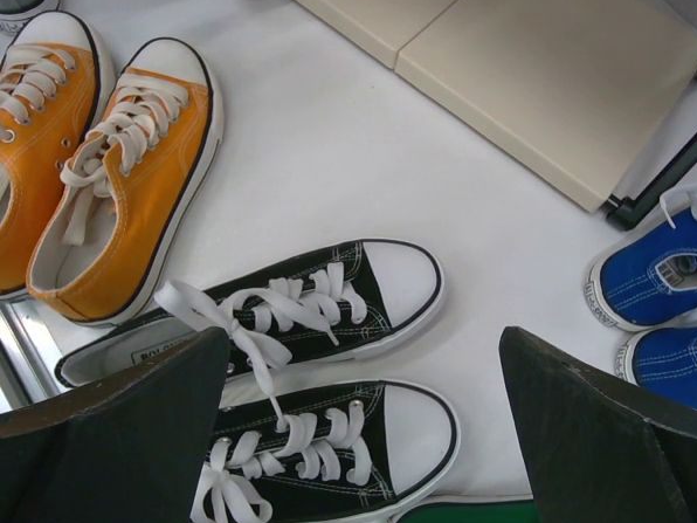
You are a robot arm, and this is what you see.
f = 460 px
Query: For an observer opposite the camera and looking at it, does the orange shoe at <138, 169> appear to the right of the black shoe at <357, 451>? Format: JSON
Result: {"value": "yes"}
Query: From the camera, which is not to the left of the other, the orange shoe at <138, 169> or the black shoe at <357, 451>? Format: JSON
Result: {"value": "the black shoe"}
